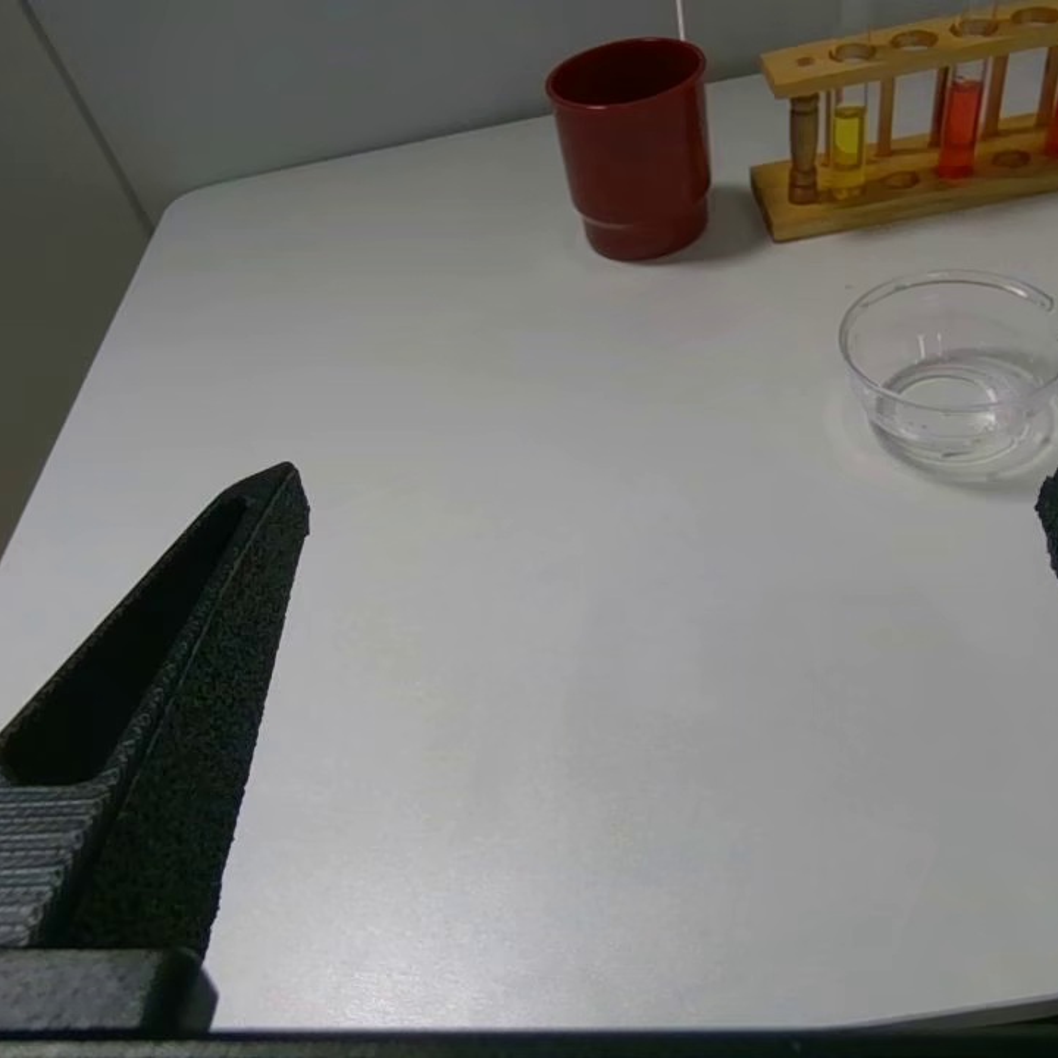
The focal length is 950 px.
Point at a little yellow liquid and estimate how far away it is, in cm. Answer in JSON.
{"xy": [848, 115], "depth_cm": 47.2}
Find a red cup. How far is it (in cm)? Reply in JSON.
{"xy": [619, 134], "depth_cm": 45.4}
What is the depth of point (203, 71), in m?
0.632
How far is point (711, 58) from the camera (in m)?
0.647
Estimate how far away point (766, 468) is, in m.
0.388
